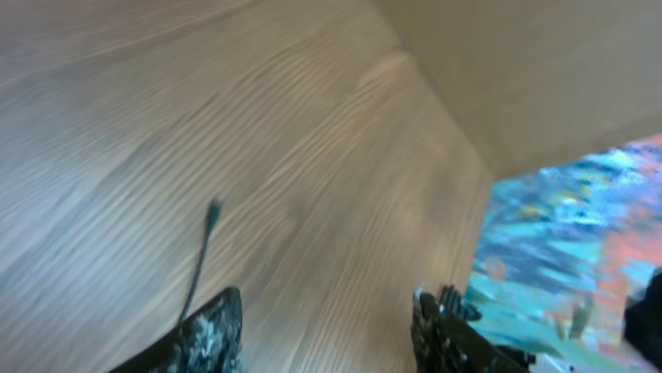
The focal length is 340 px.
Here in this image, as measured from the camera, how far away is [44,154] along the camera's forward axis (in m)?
0.299

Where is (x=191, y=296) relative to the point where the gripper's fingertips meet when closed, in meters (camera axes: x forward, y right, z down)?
(0.246, -0.142, 0.078)

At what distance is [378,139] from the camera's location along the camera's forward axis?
614 millimetres

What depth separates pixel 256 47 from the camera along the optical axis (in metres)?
0.494

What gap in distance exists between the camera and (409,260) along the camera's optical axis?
1.866ft

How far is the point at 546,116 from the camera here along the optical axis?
73.2 cm

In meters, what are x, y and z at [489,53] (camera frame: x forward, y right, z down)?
(0.706, 0.333, -0.282)

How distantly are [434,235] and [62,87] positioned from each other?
584 millimetres

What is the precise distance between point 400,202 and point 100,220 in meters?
0.446

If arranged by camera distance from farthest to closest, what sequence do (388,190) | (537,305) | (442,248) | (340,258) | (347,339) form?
1. (537,305)
2. (442,248)
3. (388,190)
4. (340,258)
5. (347,339)

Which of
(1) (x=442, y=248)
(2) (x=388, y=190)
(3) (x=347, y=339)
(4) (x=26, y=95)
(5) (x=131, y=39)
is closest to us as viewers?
(4) (x=26, y=95)

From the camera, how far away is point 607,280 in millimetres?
930

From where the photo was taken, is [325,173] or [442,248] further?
[442,248]

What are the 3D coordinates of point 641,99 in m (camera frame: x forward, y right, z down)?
(0.636, 0.592, -0.166)

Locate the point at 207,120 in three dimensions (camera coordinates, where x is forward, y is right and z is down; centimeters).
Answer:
(41.0, -15.3, -8.1)

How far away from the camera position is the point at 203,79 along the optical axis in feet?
1.391

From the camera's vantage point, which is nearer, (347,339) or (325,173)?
(347,339)

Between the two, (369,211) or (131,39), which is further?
(369,211)

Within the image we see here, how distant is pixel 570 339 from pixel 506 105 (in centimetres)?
90.1

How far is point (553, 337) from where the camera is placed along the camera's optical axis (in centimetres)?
116.5

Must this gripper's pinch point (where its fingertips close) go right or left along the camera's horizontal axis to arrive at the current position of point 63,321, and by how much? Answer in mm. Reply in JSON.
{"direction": "left", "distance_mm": 221}

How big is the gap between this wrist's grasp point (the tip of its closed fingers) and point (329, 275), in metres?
0.371

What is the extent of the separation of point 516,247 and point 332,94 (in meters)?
0.786

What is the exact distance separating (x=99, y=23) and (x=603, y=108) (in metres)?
0.861

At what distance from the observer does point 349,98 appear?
596 millimetres

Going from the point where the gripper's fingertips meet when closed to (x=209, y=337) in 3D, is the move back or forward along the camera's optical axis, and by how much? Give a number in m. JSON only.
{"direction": "back", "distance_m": 0.025}

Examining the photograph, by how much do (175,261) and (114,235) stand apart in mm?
61
